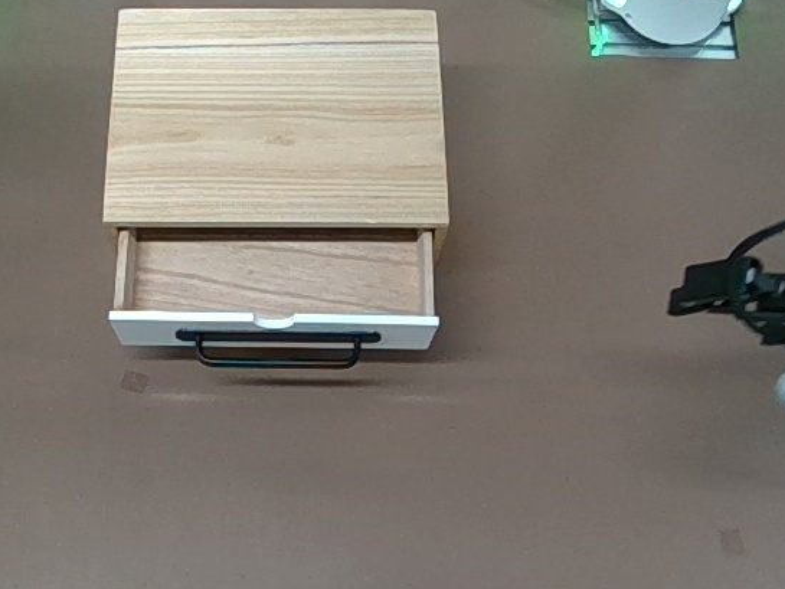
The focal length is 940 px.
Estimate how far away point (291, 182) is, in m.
0.952
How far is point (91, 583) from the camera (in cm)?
103.3
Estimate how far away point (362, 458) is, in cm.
108.0
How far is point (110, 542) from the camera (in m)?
1.049
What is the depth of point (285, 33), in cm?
101.0
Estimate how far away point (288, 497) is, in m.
1.064
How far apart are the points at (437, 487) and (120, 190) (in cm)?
48.0
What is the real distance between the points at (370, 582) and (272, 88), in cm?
54.3
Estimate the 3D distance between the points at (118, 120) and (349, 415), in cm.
41.9
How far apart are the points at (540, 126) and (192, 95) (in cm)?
49.4
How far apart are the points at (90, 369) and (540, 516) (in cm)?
54.9
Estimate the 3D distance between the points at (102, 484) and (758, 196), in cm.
88.3
